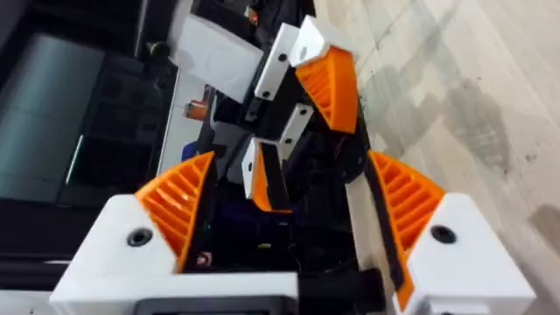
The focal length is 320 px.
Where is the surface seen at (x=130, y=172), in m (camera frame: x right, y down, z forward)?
(-1.620, 0.211, 3.390)

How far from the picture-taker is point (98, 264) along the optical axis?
14.6cm

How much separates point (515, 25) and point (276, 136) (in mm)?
241

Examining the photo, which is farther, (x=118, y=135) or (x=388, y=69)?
(x=118, y=135)

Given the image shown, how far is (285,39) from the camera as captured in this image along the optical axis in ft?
0.916

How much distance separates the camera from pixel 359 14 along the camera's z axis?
21.47 inches

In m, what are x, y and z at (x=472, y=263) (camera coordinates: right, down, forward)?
(0.062, 0.036, 0.104)

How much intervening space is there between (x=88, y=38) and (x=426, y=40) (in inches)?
153.15

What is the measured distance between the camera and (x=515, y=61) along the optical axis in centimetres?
27.7

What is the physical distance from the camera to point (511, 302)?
0.097 meters

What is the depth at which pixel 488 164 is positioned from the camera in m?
0.282

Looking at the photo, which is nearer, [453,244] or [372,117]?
[453,244]

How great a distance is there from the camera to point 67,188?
10.388 ft

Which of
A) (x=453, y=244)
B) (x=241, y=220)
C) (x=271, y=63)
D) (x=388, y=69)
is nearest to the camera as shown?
(x=453, y=244)

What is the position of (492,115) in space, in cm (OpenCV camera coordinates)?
(18.8, -3.3, 28.8)

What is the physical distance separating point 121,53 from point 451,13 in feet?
12.608

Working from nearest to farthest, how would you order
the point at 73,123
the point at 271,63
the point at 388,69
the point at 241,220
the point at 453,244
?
the point at 453,244
the point at 271,63
the point at 388,69
the point at 241,220
the point at 73,123

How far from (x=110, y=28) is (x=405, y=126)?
3809 mm

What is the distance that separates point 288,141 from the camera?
35.4 centimetres

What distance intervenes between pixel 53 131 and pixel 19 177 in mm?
515

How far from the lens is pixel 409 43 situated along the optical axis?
0.410 metres

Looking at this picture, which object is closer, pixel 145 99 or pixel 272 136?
pixel 272 136

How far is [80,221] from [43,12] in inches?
110.06
